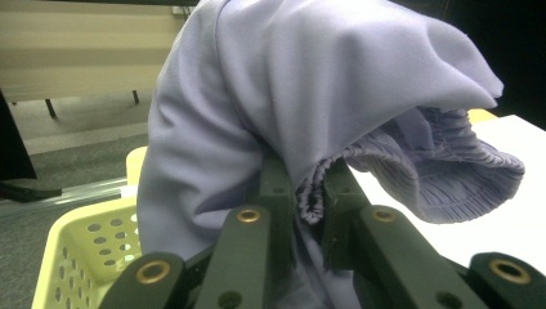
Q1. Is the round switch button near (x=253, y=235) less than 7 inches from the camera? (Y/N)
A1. I don't see any round switch button in this image.

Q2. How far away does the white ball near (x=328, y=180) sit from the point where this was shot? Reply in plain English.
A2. This photo doesn't show any white ball.

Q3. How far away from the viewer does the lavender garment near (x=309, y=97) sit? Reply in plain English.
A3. It's roughly 3.1 inches from the lens.

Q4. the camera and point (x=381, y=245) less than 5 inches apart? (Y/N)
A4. Y

